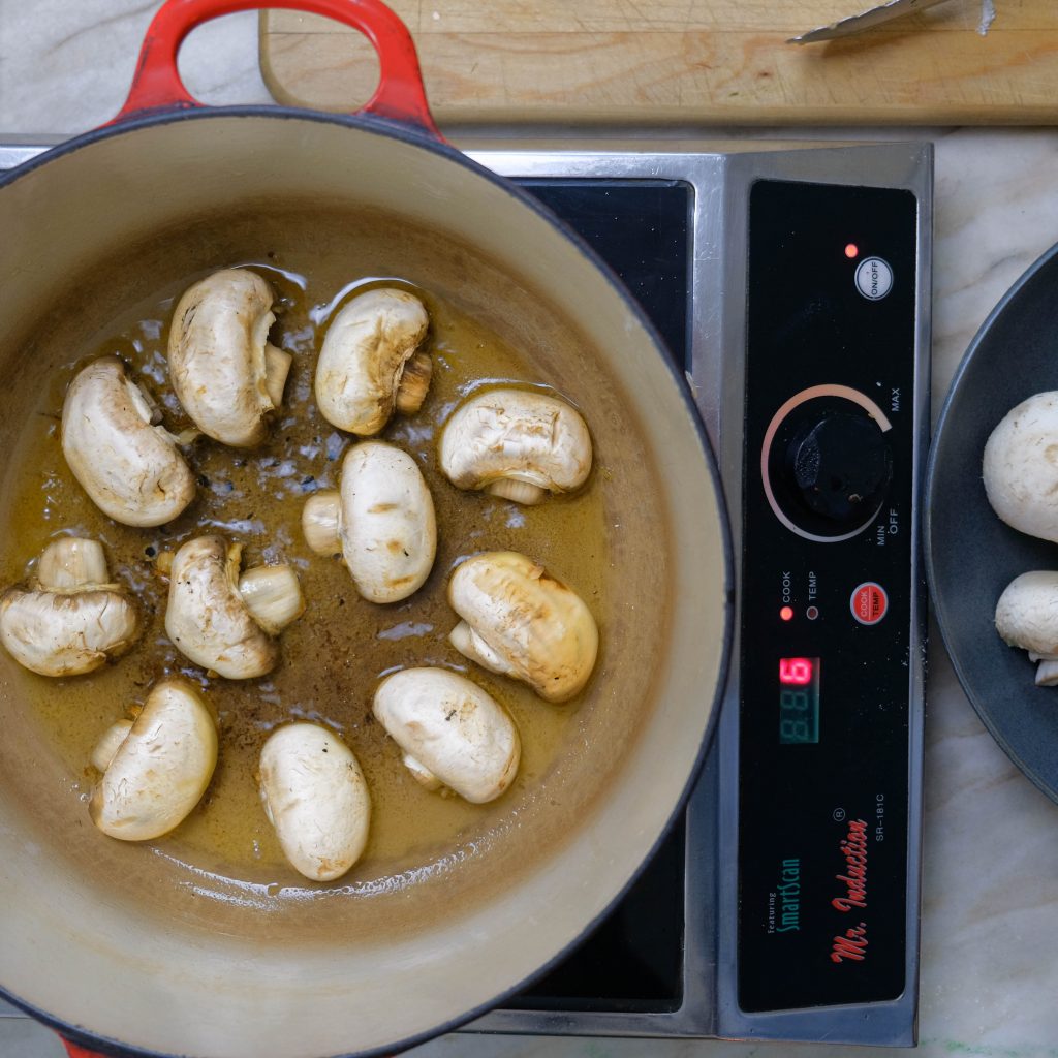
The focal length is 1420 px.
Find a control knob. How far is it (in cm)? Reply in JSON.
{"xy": [840, 467], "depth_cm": 50.0}
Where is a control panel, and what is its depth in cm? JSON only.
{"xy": [827, 592], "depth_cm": 52.5}
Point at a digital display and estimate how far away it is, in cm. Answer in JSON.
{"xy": [798, 701], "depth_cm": 52.7}
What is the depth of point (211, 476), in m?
0.536
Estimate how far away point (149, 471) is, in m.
0.511
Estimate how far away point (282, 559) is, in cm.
53.7
